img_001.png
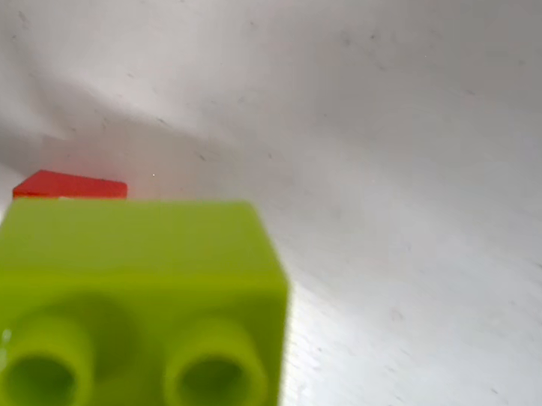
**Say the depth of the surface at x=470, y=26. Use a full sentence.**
The camera depth at the surface at x=470, y=26 is 14.5 cm.

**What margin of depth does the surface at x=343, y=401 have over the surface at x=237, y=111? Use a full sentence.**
The distance from the camera to the surface at x=343, y=401 minus the distance to the surface at x=237, y=111 comes out to 3.2 cm.

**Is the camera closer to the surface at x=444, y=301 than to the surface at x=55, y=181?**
No.

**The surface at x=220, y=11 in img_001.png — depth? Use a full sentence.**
Measured from the camera, the surface at x=220, y=11 in img_001.png is 13.8 cm away.

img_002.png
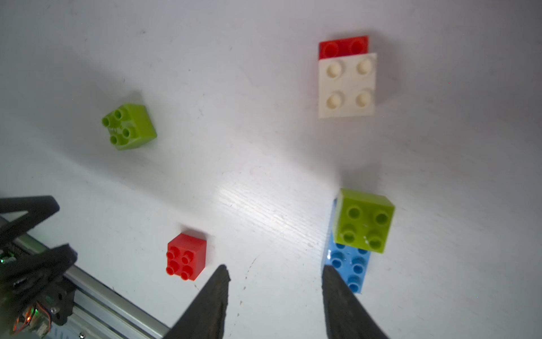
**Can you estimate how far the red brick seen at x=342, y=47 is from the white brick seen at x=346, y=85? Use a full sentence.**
The actual distance between the white brick seen at x=346, y=85 and the red brick seen at x=342, y=47 is close to 3.0 cm.

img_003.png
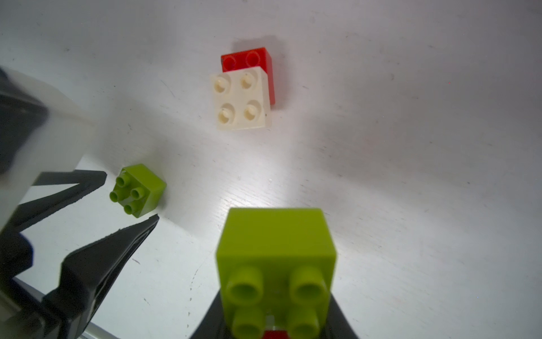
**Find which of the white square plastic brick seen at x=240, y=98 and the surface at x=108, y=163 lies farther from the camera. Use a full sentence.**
Between the surface at x=108, y=163 and the white square plastic brick seen at x=240, y=98, the one that lies farther from the camera is the surface at x=108, y=163.

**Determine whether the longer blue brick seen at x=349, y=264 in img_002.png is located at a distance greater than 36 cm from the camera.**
No.

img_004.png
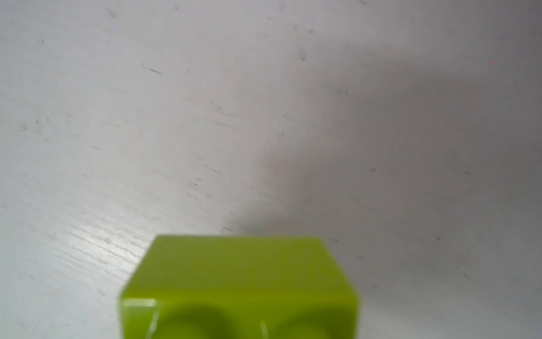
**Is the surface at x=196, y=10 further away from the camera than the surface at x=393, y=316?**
No.

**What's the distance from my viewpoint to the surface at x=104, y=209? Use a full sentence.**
The camera is separated from the surface at x=104, y=209 by 11.0 cm.

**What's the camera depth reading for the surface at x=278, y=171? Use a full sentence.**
Along the camera's viewing axis, the surface at x=278, y=171 is 11.4 cm out.

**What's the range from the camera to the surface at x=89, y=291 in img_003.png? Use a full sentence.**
The photo places the surface at x=89, y=291 in img_003.png at a depth of 11.8 cm.

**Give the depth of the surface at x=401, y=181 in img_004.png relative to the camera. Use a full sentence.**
From the lens, the surface at x=401, y=181 in img_004.png is about 11.8 cm away.

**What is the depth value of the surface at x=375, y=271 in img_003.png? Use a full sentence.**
In camera coordinates, the surface at x=375, y=271 in img_003.png has a depth of 15.5 cm.

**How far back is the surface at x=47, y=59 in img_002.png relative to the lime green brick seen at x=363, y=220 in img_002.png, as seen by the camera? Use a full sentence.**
Behind the lime green brick seen at x=363, y=220 in img_002.png, at a greater camera distance, sits the surface at x=47, y=59 in img_002.png, by 6.8 cm.

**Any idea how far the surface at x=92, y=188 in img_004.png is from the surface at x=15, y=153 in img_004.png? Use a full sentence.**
From the surface at x=92, y=188 in img_004.png to the surface at x=15, y=153 in img_004.png it is 3.6 cm.

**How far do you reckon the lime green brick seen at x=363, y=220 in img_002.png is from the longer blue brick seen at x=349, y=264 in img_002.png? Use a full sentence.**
The lime green brick seen at x=363, y=220 in img_002.png and the longer blue brick seen at x=349, y=264 in img_002.png are 4.8 cm apart.

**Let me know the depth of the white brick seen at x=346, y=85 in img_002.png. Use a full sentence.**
The range from the camera to the white brick seen at x=346, y=85 in img_002.png is 10.9 cm.

